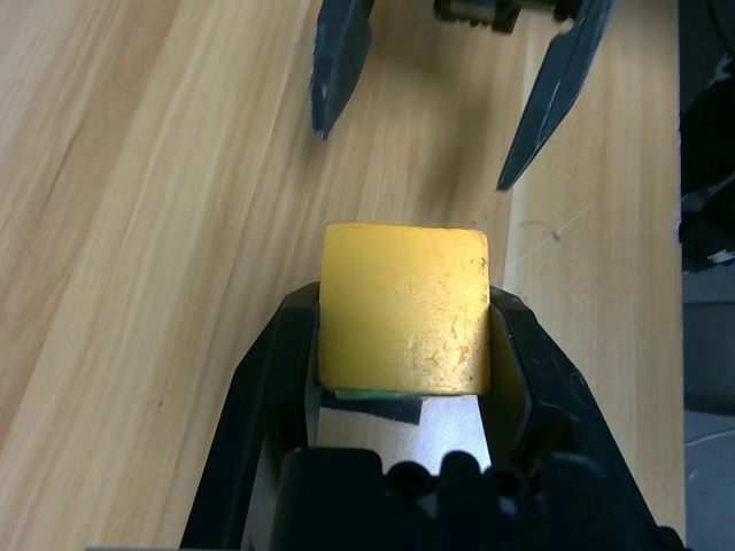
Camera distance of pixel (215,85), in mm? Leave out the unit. 265
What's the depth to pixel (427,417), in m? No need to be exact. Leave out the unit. 0.21
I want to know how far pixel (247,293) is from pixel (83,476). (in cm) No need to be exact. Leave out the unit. 11
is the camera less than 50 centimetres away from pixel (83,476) Yep.
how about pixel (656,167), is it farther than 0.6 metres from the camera Nope.
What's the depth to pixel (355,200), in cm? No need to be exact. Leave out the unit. 24
